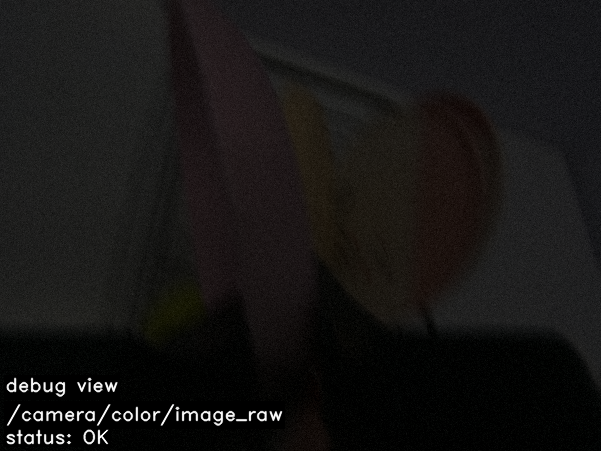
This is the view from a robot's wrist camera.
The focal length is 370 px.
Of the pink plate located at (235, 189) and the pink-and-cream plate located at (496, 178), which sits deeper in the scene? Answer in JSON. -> {"estimate": "pink-and-cream plate"}
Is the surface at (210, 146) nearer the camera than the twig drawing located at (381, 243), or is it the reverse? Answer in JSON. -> {"estimate": "surface at (210, 146)"}
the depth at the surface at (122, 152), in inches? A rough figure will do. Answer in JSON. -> {"estimate_in": 15}
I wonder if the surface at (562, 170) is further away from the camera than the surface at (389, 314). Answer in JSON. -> {"estimate": true}
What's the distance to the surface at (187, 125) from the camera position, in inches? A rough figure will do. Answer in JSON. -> {"estimate_in": 9}
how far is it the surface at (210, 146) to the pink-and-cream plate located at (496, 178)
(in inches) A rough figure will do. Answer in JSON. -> {"estimate_in": 8}
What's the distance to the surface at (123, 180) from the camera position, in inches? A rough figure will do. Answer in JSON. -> {"estimate_in": 15}
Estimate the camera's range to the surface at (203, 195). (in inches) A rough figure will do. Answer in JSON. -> {"estimate_in": 10}
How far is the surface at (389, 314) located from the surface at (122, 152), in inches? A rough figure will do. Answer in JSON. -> {"estimate_in": 12}
